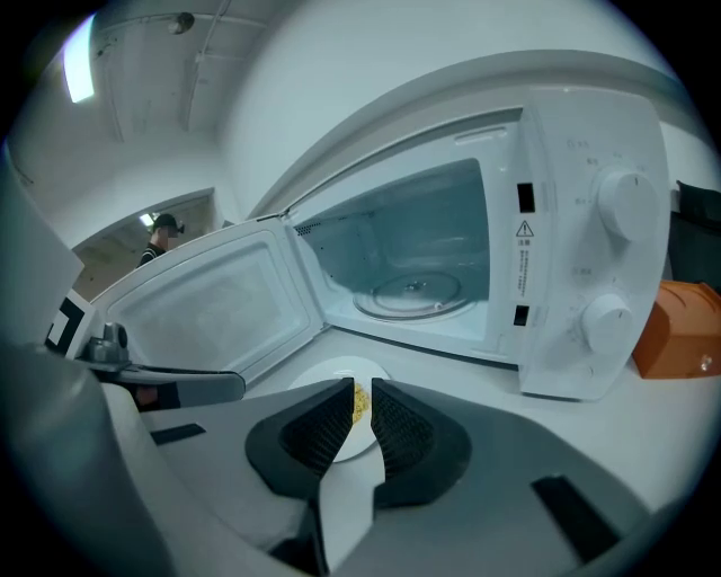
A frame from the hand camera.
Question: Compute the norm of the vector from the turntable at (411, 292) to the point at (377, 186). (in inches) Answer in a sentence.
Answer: The estimated distance from the point at (377, 186) to the turntable at (411, 292) is 8.3 in.

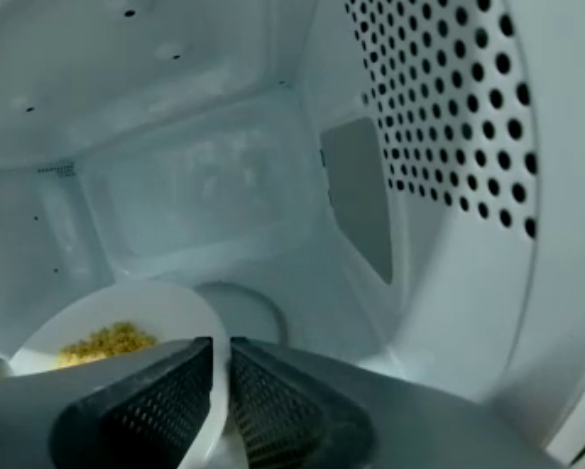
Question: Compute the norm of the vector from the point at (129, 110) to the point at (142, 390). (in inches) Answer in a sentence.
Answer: The estimated distance from the point at (142, 390) to the point at (129, 110) is 9.0 in.

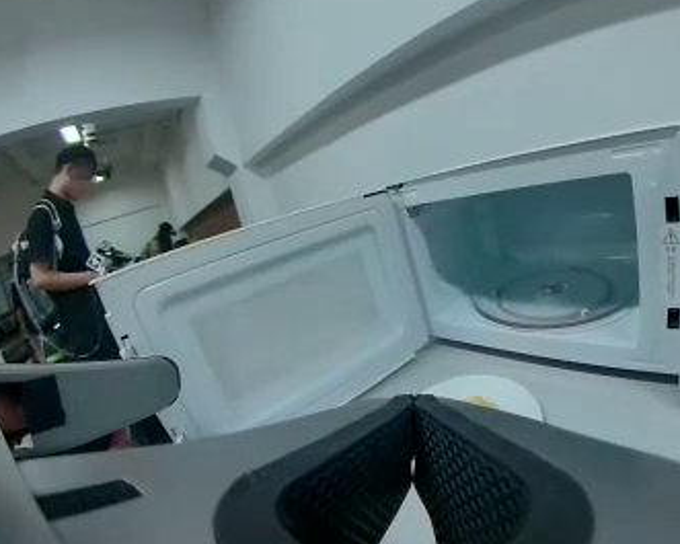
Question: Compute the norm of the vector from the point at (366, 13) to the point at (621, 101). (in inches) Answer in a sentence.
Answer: The estimated distance from the point at (621, 101) to the point at (366, 13) is 38.4 in.

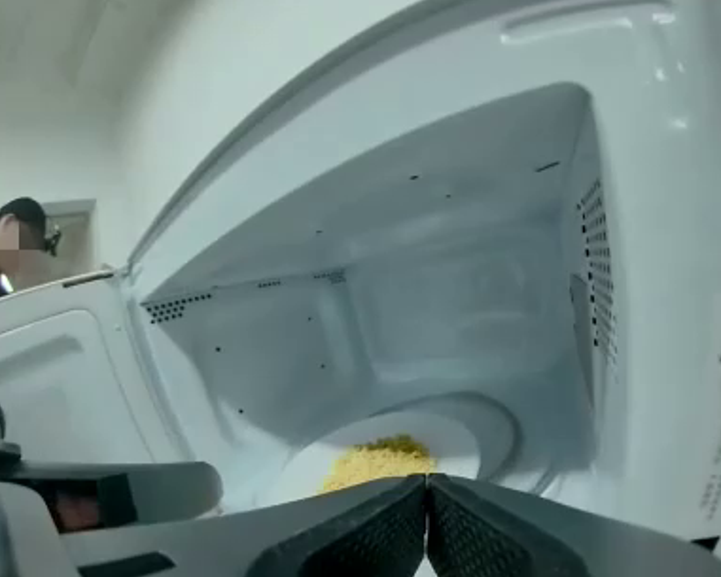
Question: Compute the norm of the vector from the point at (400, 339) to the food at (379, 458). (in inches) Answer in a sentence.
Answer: The estimated distance from the food at (379, 458) to the point at (400, 339) is 8.4 in.

